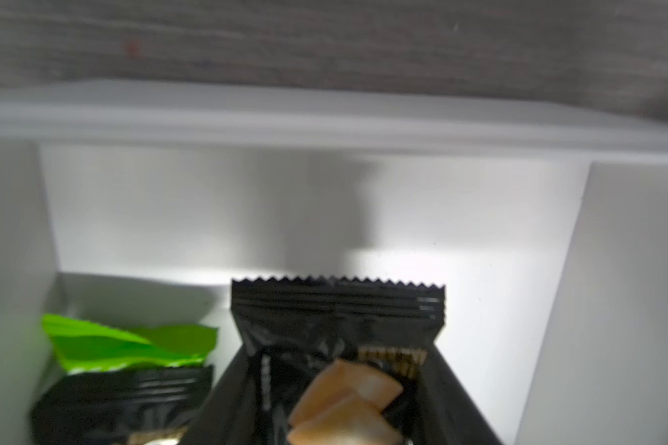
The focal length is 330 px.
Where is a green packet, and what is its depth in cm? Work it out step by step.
Pixel: (91, 347)
Endpoints: (51, 343), (207, 354)
Size in pixels = √((207 - 51)² + (354 - 343)²) = 156 px
Physical size ≈ 4.6 cm
Distance from the camera = focal length · physical size / size in pixels = 330 · 4.6 / 156 = 9.7 cm
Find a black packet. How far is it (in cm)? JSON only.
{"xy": [98, 411], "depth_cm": 9.6}
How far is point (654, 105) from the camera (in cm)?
12.1
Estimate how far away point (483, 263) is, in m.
0.127
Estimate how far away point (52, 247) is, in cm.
10.2
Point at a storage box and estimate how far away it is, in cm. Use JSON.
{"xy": [88, 167], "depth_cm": 9.9}
